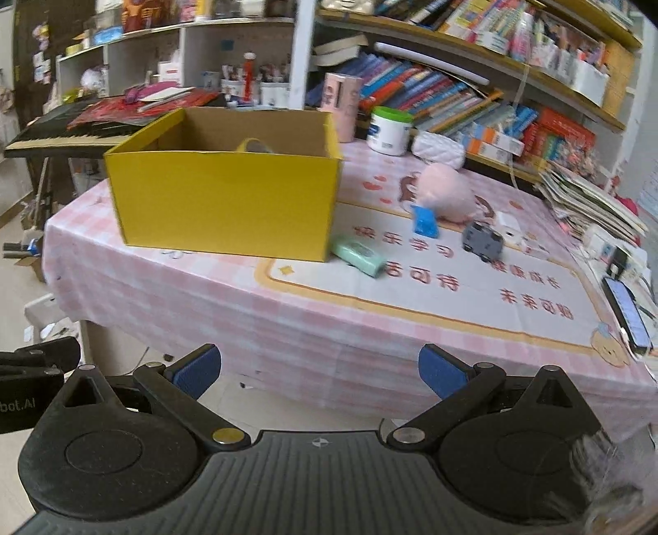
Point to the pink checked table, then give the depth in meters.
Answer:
(206, 296), 0.309 meters

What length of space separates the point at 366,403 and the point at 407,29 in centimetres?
78.2

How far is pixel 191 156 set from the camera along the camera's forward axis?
0.246 m

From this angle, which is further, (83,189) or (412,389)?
(83,189)

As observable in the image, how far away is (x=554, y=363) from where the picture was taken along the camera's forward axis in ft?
0.841

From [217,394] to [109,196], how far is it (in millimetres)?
758

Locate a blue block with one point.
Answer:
(425, 221)

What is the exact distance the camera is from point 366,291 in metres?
0.308

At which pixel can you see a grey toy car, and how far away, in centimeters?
[482,241], 37.4 centimeters

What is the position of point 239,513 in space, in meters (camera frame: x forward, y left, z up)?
(0.036, 0.012, -0.037)

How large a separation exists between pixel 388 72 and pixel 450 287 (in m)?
0.646

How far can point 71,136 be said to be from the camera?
0.619 meters

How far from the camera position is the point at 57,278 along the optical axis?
394mm

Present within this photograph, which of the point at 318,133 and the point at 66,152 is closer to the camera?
the point at 318,133

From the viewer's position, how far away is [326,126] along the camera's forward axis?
1.368ft

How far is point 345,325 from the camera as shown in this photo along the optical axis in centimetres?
28.2

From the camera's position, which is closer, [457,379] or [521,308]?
[457,379]

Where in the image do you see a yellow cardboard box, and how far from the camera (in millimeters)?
[226,206], 283 millimeters

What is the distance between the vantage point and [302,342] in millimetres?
310

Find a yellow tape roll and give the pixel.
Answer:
(253,146)

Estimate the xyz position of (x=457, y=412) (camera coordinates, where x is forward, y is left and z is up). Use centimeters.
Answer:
(6.3, -3.4, -3.3)

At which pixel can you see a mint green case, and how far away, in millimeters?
[359, 255], 322 millimeters

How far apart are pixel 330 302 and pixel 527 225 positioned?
478mm
